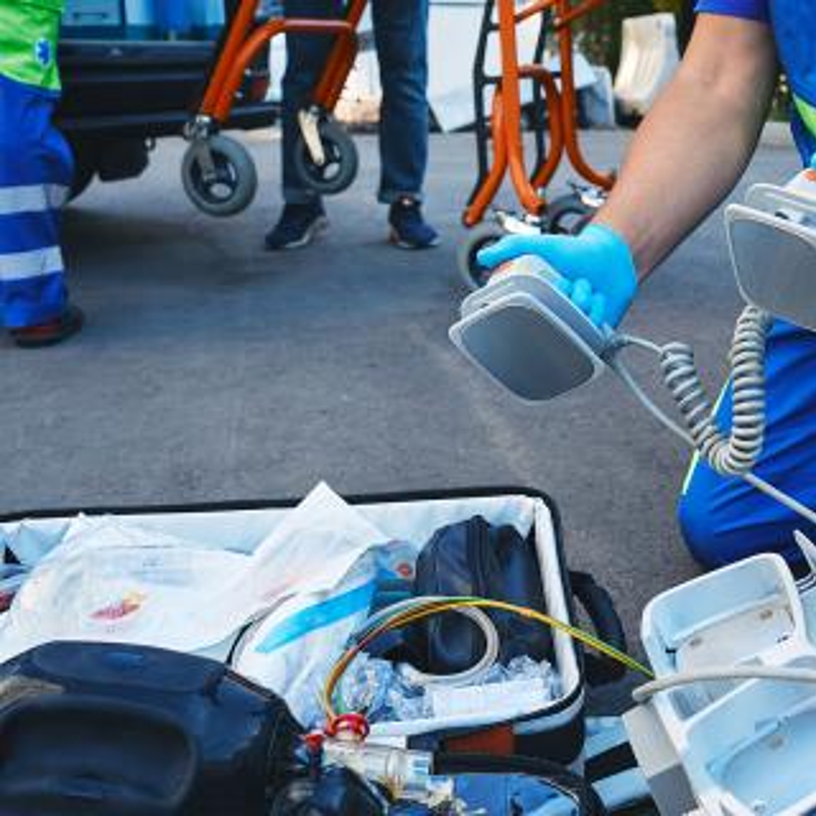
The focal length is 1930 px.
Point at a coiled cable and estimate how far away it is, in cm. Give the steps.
Location: (743, 396)
Endpoints: (722, 475), (748, 307)
Size in pixels = sqrt((748 - 722)^2 + (475 - 307)^2) = 170 px
True size ≈ 14.9 cm
Distance from the camera = focal length * true size / size in pixels = 1930 * 14.9 / 170 = 169.2 cm
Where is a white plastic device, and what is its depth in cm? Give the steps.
Location: (529, 332)
Endpoints: (470, 294), (592, 378)
Size in pixels = sqrt((592 - 470)^2 + (378 - 294)^2) = 148 px
True size ≈ 12.9 cm
Distance from the camera = focal length * true size / size in pixels = 1930 * 12.9 / 148 = 168.2 cm
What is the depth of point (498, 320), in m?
1.651
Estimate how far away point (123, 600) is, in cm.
189.5
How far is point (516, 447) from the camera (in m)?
2.912
